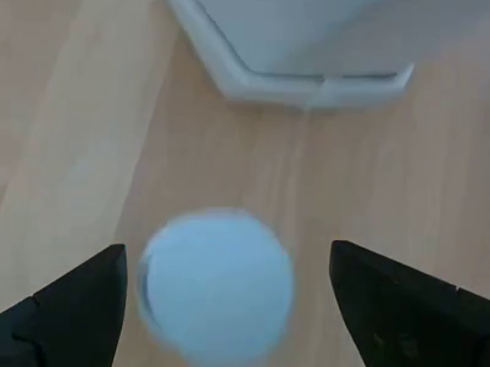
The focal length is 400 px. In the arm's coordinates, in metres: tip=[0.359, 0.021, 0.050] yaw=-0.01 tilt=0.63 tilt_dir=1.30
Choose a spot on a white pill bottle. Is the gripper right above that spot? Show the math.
White pill bottle: pixel (216, 290)
Going straight down, the gripper lands at: (226, 254)
Offset right in the picture ≈ -0.008 m
Offset up in the picture ≈ -0.009 m
Picture right, in the arm's axes = (cos(yaw), sin(yaw)) = (cos(-0.01), sin(-0.01)) = (1.000, -0.010)
Picture up, in the arm's axes = (-sin(yaw), cos(yaw)) = (0.010, 1.000)
Move = offset right × picture right + offset up × picture up = -0.008 × (1.000, -0.010) + (-0.009) × (0.010, 1.000) = (-0.008, -0.009) m
Goal = tip + move = (0.359, 0.021) + (-0.008, -0.009) = (0.351, 0.012) m
Length of the move = √((-0.008)² + (-0.009)²) = 0.012 m
Lined up (within 0.02 m)? 0.012 < 0.02, so yes
